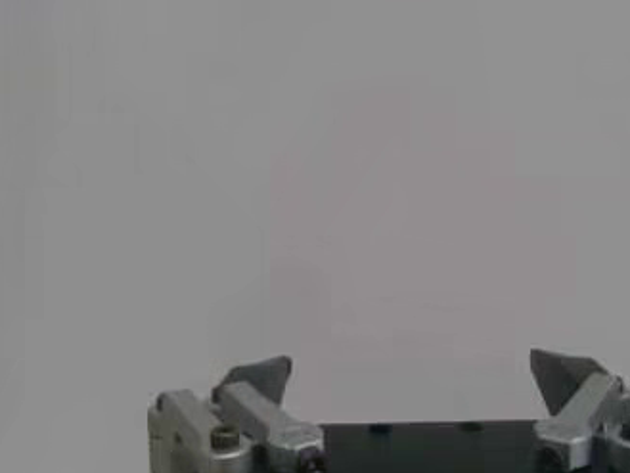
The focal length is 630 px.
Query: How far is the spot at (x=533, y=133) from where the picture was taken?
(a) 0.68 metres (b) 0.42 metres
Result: (b) 0.42 metres
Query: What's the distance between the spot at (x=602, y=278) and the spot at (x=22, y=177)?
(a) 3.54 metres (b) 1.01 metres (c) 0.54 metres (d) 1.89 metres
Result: (c) 0.54 metres
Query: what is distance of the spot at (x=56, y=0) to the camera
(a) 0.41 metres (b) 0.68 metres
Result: (b) 0.68 metres
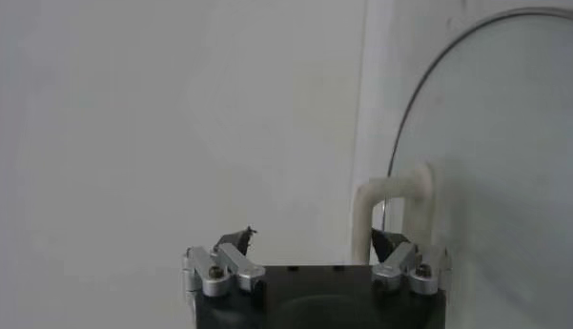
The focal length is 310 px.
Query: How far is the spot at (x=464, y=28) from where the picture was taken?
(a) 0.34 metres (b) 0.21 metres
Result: (b) 0.21 metres
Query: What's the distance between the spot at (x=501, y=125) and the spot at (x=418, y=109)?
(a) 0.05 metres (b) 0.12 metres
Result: (b) 0.12 metres
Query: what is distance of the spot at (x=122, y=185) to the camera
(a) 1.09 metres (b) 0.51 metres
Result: (b) 0.51 metres
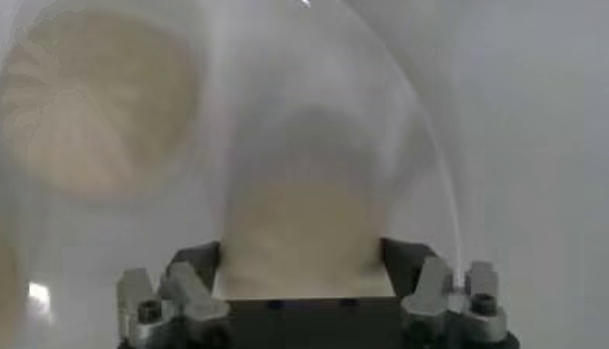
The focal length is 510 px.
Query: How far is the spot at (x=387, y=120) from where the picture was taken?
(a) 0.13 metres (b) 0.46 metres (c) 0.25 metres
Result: (c) 0.25 metres
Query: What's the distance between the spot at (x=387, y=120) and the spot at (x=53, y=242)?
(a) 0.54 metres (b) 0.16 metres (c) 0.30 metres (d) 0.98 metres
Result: (b) 0.16 metres
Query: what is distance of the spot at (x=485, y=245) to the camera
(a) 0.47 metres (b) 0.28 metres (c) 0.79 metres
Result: (b) 0.28 metres
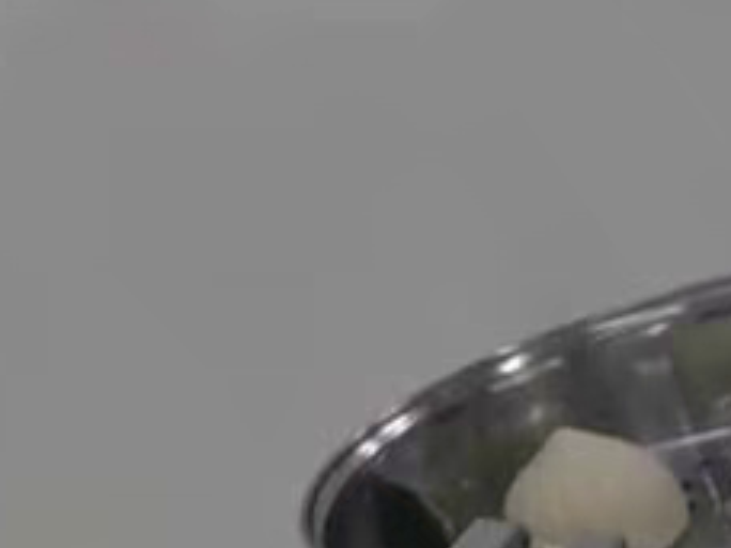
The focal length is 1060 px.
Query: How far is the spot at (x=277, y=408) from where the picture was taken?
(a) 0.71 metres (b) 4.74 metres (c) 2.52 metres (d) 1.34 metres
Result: (a) 0.71 metres
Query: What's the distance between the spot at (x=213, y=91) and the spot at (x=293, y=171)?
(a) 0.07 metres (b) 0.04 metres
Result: (a) 0.07 metres
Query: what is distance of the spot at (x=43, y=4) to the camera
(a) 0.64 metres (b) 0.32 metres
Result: (a) 0.64 metres
